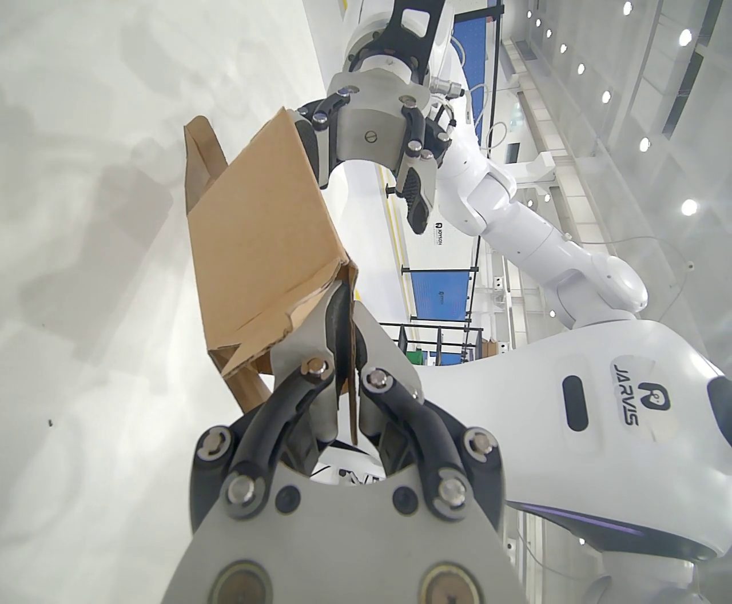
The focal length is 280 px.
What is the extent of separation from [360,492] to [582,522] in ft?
1.380

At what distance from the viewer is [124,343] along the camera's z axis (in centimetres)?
20.6

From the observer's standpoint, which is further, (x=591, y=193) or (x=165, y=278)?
(x=591, y=193)

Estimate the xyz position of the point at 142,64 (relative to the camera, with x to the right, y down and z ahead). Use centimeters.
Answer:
(-16.7, -19.5, 20.0)

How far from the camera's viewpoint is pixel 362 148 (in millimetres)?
190

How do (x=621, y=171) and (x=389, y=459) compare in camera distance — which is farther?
(x=621, y=171)

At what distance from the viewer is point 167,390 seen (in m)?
0.243

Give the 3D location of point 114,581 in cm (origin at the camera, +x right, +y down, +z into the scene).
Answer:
(-18.6, 21.8, 18.7)

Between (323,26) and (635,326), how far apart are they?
2.464 meters

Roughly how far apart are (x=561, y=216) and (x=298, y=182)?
237.71 inches

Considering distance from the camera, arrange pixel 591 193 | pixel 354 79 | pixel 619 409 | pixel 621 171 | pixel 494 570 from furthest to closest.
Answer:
pixel 591 193
pixel 621 171
pixel 619 409
pixel 354 79
pixel 494 570

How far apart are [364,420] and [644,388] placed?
380 millimetres

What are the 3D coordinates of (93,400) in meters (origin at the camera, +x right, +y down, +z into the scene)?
(-0.183, 0.067, 0.185)

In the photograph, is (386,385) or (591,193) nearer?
(386,385)

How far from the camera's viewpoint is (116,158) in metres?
0.192

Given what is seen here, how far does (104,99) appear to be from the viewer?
0.178 meters

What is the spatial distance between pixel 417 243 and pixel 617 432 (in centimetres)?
368.3

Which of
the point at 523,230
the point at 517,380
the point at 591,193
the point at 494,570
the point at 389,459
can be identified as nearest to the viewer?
the point at 494,570

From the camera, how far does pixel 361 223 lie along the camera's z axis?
2543mm

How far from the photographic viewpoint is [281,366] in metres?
0.094

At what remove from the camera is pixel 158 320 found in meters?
0.233

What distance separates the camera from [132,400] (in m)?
0.212

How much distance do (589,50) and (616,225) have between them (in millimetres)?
2899
